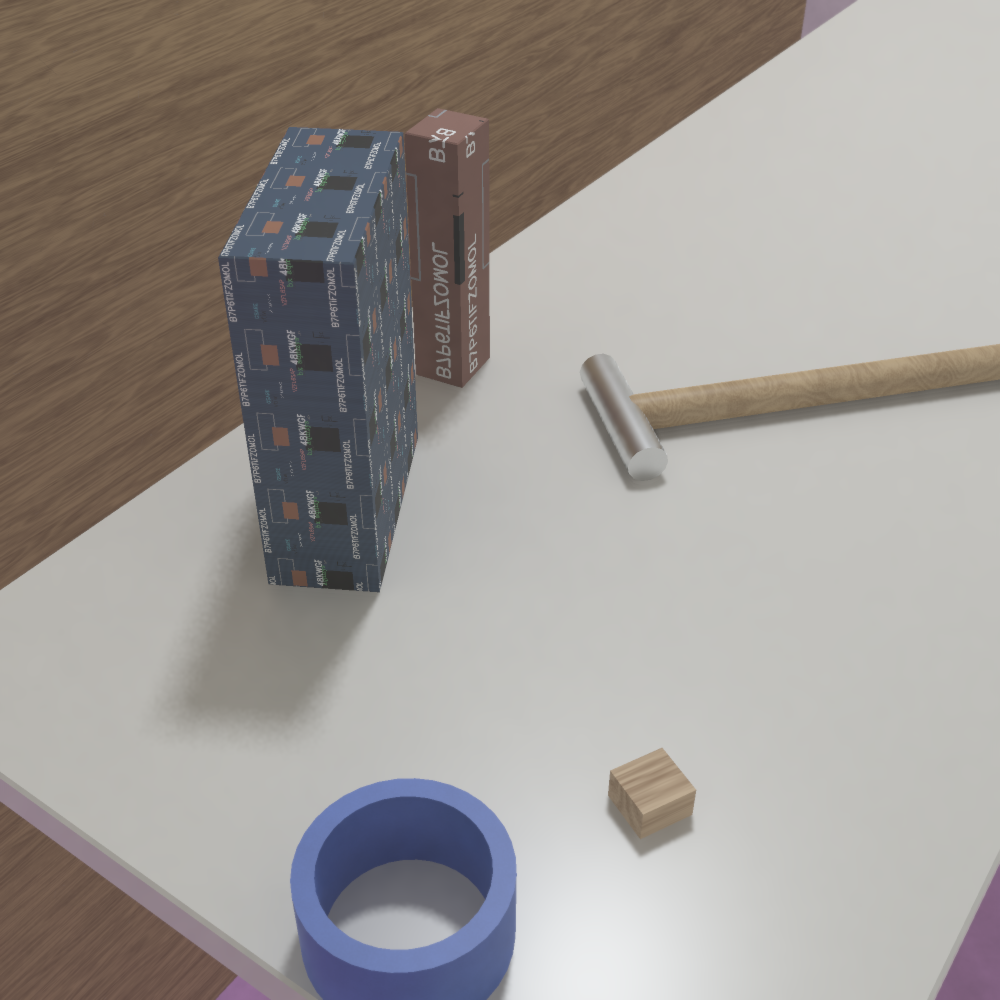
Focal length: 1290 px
The block seen at 651,792 is at a depth of 61.7 cm.
Comparing the box seen at 325,353 with the hammer seen at 763,395, the nearer to the camera is the box.
Of the spot at pixel 805,229 and the spot at pixel 465,313, the camera is farther from the spot at pixel 805,229.
Looking through the camera, the spot at pixel 408,425 is about 81.8 cm away.
Looking through the camera, the spot at pixel 413,200 is about 83.3 cm away.
Comparing the spot at pixel 420,199 and the spot at pixel 153,924, the smaller distance from the camera belongs to the spot at pixel 420,199.
The camera is separated from the spot at pixel 437,210 by 82.9 cm.
